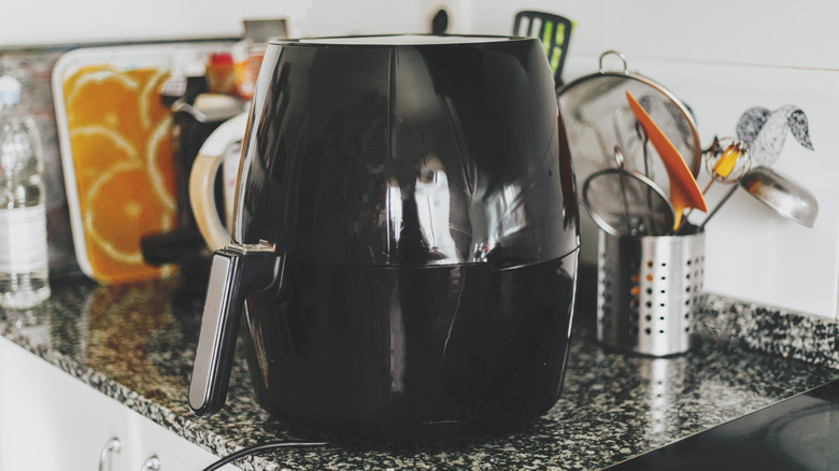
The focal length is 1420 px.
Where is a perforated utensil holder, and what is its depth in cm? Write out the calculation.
Location: (649, 291)
Edge pixels: (636, 352), (660, 236)
Size in the image = √((660 - 636)² + (352 - 236)²) = 118 px
True size ≈ 12.2 cm
Depth = focal length · true size / size in the image = 1420 · 12.2 / 118 = 146.8 cm
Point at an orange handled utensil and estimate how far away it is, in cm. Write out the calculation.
Location: (672, 166)
Edge pixels: (627, 91), (692, 208)
Size in the image = √((692 - 627)² + (208 - 91)²) = 134 px
True size ≈ 13.0 cm
Depth = focal length · true size / size in the image = 1420 · 13.0 / 134 = 137.8 cm
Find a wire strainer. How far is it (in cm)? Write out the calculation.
Location: (626, 201)
Edge pixels: (585, 180), (671, 226)
Size in the image = √((671 - 585)² + (226 - 180)²) = 98 px
True size ≈ 10.2 cm
Depth = focal length · true size / size in the image = 1420 · 10.2 / 98 = 147.8 cm
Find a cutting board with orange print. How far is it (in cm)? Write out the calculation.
Location: (119, 152)
Edge pixels: (113, 283), (122, 46)
Size in the image = √((122 - 113)² + (283 - 46)²) = 237 px
True size ≈ 30.0 cm
Depth = focal length · true size / size in the image = 1420 · 30.0 / 237 = 179.7 cm
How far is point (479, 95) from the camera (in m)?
1.180
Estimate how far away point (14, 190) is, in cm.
171.4
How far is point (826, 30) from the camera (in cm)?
137.1
